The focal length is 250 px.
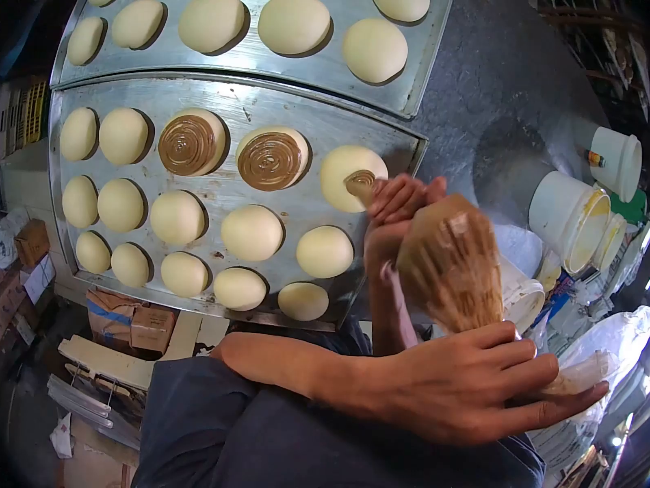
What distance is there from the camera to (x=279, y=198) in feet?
1.274

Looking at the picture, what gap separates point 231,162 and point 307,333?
35.6cm

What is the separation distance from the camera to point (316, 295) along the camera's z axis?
0.456 metres

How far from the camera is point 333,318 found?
0.561m

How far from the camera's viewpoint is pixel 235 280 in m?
0.426

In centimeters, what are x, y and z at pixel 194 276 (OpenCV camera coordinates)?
(-24.1, 5.7, 41.4)

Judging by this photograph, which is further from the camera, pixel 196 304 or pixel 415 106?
pixel 196 304

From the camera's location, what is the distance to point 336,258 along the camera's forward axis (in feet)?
1.332

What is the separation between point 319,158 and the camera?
361mm

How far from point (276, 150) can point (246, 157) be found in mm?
42

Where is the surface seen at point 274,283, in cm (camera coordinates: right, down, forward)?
(-10.0, 7.7, 48.3)

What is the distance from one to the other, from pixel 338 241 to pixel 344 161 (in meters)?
0.131

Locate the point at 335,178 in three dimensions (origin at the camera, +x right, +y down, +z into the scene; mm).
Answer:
(14, -92, 342)

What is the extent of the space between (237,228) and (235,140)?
0.133 metres

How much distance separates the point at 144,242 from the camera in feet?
1.254

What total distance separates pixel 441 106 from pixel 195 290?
1.782ft

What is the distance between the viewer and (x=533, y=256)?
1.809ft

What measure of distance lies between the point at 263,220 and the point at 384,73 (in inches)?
11.03

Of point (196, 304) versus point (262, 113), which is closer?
point (262, 113)

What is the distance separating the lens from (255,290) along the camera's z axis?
17.24 inches
